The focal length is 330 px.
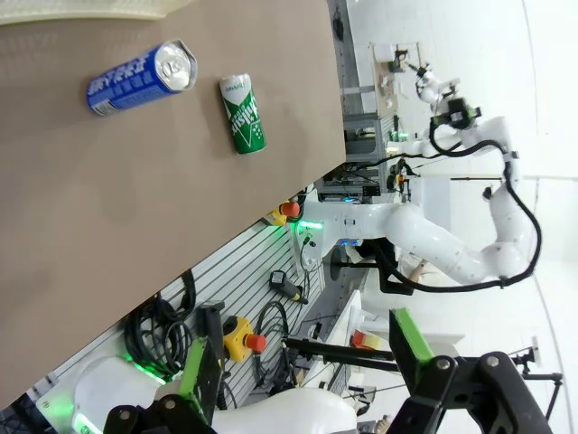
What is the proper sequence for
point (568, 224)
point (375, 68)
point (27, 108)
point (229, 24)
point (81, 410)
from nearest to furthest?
point (27, 108)
point (81, 410)
point (229, 24)
point (375, 68)
point (568, 224)

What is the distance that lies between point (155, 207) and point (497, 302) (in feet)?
14.209

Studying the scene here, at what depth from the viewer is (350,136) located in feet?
9.584

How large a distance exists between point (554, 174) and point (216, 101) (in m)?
4.608

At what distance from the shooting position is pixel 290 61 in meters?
0.691

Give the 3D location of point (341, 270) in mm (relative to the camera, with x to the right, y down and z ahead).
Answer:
(576, 457, 4036)

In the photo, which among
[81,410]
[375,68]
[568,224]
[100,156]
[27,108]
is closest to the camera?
[27,108]

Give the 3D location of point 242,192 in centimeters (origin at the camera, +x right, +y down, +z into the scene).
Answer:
(-9.6, -7.5, 57.5)

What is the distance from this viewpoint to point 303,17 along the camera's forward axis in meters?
0.737

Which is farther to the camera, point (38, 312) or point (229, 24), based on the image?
point (229, 24)

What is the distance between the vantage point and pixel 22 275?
240 mm

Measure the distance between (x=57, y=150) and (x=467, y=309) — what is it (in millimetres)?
4325

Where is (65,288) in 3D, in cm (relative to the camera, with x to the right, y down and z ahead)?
(-24.8, 5.9, 28.7)

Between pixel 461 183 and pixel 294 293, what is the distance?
12.475 feet

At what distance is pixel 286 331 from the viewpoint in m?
1.032

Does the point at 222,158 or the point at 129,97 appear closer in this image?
the point at 129,97

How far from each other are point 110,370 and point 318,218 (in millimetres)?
789

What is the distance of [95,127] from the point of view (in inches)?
11.98

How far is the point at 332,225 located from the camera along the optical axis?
1061mm

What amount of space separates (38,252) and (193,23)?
0.384m

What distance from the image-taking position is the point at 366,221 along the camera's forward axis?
1.016 metres

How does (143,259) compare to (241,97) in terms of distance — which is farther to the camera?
(241,97)

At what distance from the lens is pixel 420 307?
4032 millimetres
